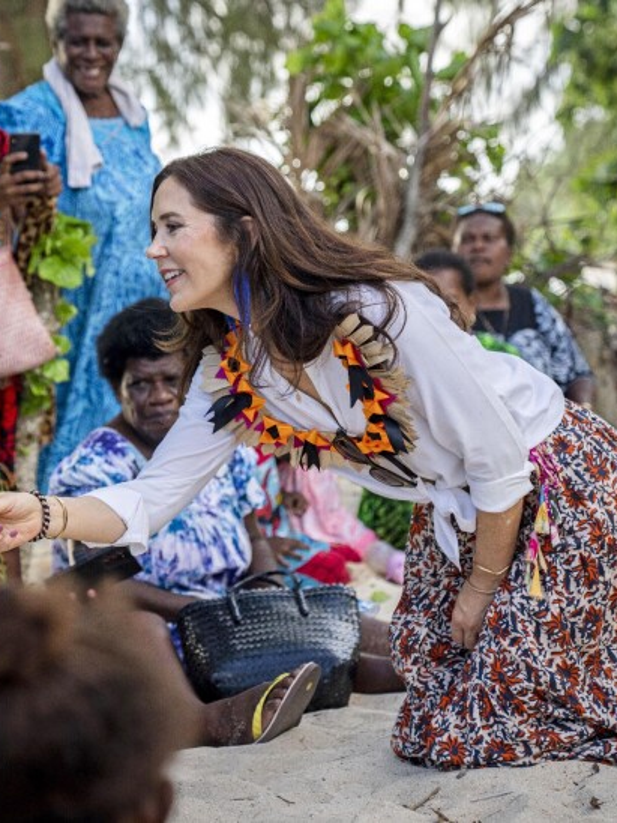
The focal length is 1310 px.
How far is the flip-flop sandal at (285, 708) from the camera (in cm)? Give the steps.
Opposite edges: (305, 663), (263, 742)
Actual size ≈ 22.7 cm
Apparent size = sqrt((305 - 263)^2 + (742 - 663)^2) = 89 px
Distance = focal length * actual size / apparent size = 1310 * 22.7 / 89 = 334.1 cm
